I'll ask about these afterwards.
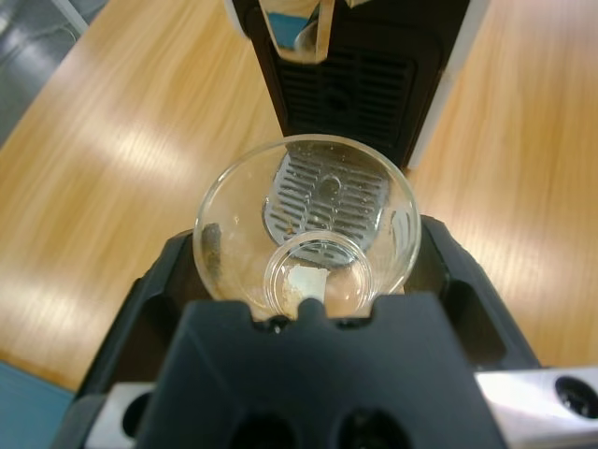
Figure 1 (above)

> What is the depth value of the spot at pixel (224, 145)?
about 25.3 cm
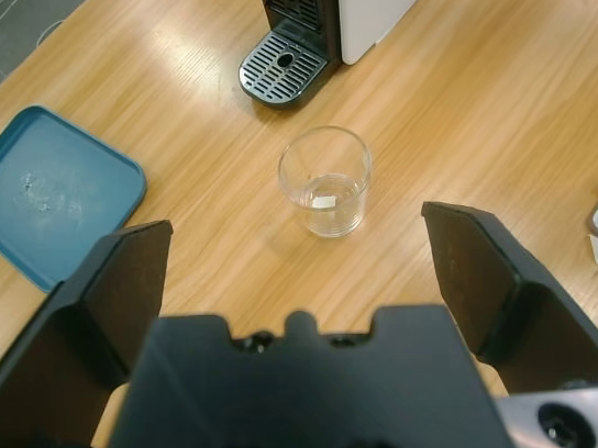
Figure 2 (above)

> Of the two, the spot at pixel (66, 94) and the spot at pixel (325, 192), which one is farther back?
the spot at pixel (66, 94)
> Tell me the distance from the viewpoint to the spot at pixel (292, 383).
about 4.6 cm
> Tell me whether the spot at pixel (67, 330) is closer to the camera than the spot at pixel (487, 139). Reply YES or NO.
YES
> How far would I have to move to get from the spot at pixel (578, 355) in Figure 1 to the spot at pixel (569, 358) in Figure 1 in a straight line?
about 0.6 cm
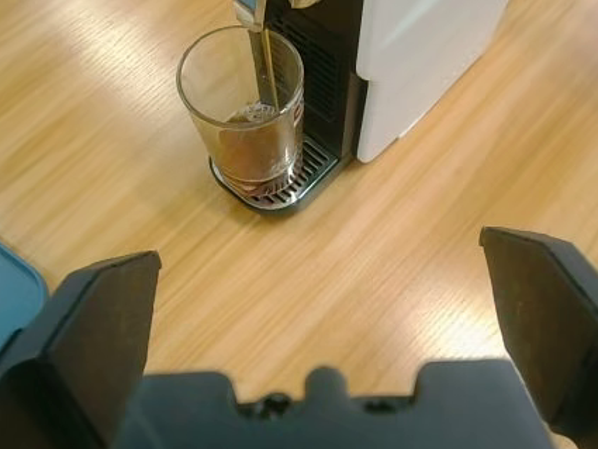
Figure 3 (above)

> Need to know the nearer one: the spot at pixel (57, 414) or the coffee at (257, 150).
the spot at pixel (57, 414)
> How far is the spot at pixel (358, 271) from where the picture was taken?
about 31.5 cm
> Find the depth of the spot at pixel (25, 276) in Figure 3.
about 31.5 cm
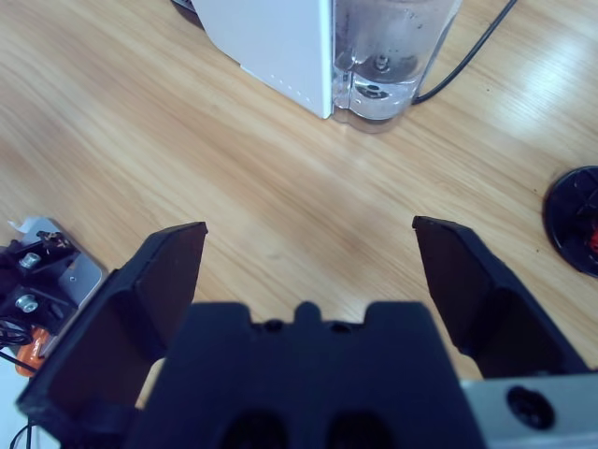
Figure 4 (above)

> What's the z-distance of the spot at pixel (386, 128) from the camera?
about 29.1 cm
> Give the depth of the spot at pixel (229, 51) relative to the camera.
about 31.2 cm
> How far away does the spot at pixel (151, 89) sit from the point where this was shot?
about 33.1 cm
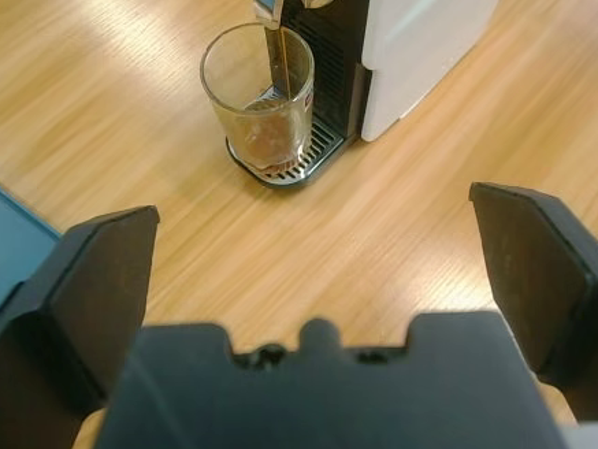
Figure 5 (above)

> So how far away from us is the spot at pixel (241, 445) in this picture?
about 4.4 cm
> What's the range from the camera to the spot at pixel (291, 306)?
about 31.4 cm
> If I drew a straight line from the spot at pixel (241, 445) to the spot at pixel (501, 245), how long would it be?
about 8.3 cm
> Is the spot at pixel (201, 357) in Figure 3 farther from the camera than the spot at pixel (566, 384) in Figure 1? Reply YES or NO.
YES
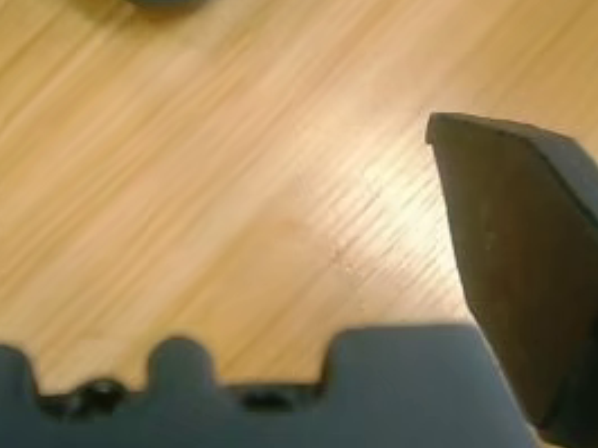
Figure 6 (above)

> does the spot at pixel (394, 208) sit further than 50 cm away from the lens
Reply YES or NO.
NO
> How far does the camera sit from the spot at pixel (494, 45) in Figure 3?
about 41.0 cm
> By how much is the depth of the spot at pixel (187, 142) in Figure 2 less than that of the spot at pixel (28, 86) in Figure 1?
111.1 cm
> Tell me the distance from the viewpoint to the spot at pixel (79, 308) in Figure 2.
about 7.1 cm
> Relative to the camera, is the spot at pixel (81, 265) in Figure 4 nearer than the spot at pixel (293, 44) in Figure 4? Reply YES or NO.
NO
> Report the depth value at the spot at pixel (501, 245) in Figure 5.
about 10.1 cm
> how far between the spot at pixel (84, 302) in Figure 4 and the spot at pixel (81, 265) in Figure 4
about 3.9 cm
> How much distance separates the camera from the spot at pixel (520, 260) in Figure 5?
about 9.2 cm
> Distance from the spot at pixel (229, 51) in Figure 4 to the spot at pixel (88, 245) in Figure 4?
about 26.5 cm
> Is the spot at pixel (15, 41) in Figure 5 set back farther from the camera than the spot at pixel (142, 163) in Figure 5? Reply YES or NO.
YES
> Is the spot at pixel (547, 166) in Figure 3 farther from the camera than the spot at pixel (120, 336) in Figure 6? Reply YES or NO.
YES
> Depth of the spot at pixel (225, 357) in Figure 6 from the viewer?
about 24.7 cm
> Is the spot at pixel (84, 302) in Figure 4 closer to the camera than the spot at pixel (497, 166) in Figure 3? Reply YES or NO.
YES
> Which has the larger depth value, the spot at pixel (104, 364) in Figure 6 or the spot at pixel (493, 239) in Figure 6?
the spot at pixel (104, 364) in Figure 6
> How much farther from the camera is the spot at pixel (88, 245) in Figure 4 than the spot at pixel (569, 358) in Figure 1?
12.9 cm
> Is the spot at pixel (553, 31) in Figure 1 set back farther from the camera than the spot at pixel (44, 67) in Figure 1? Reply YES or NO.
NO
